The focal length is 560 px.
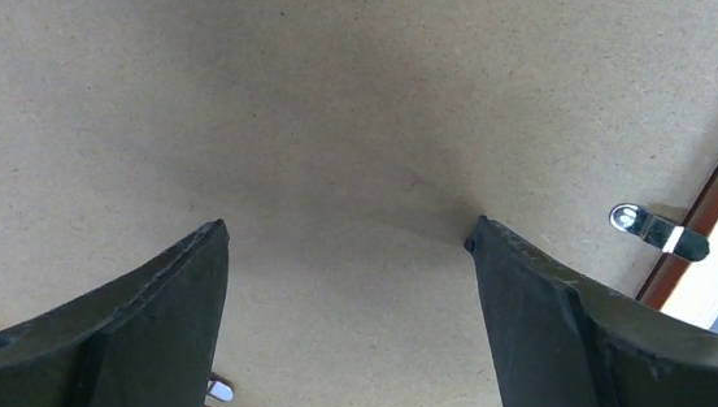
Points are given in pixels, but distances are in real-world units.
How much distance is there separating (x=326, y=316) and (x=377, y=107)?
0.065 meters

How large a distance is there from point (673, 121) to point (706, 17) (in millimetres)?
24

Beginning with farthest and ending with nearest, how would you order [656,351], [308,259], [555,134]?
[308,259], [555,134], [656,351]

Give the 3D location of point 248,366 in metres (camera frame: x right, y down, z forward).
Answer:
(-0.034, 0.050, 0.178)

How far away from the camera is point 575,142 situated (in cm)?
13.4

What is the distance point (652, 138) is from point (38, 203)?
0.166 meters

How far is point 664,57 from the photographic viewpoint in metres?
0.123

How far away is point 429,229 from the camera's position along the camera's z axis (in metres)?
0.150

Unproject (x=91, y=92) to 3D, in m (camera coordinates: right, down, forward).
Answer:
(-0.070, -0.029, 0.146)

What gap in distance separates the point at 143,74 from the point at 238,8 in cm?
3.1

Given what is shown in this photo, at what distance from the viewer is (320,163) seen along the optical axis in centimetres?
14.5

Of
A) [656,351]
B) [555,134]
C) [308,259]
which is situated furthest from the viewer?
[308,259]

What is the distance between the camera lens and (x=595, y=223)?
0.143m

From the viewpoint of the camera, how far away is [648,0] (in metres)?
0.118

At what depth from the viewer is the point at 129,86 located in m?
0.143

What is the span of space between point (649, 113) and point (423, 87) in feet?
0.174

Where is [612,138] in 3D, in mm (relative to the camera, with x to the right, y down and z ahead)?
(60, -16, 133)

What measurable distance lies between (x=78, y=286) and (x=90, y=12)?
8.4 cm

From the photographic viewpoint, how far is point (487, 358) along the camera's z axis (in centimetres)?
16.6

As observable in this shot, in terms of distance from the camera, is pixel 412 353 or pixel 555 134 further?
pixel 412 353

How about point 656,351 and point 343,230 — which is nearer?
point 656,351

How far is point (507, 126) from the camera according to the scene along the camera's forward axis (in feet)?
0.442

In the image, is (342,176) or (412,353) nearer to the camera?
(342,176)
